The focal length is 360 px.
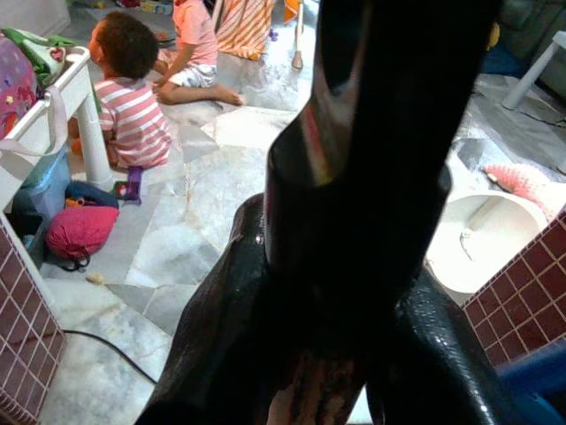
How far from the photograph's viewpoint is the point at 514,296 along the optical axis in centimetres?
69.3

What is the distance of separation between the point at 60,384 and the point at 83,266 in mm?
281

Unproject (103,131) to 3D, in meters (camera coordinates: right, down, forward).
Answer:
(-0.524, -0.231, 1.042)

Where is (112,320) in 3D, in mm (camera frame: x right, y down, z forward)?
(-392, 248, 820)

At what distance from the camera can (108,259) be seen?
0.921 m

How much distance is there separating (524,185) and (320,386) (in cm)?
164.8

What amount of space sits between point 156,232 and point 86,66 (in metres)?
0.443

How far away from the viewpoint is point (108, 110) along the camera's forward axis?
1.004m

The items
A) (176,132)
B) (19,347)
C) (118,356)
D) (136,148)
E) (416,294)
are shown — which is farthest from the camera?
(176,132)

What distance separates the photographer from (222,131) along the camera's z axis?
4.617ft

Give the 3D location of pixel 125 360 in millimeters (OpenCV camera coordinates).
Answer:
(-340, 319, 766)

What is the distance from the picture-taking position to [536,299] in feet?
2.114

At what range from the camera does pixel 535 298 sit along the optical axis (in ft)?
2.121

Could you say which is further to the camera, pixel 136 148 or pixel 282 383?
pixel 136 148

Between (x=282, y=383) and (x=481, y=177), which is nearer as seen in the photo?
(x=282, y=383)

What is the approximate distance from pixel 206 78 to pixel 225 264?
5.245ft

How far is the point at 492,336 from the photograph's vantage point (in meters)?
0.738

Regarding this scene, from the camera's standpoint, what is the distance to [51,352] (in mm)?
707

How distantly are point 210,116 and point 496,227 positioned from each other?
3.655ft

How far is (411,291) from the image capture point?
0.066 meters

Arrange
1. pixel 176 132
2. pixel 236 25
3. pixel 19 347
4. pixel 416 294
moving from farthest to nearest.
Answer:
pixel 236 25
pixel 176 132
pixel 19 347
pixel 416 294

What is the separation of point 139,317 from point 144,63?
688mm

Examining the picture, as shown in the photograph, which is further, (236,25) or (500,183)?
(236,25)
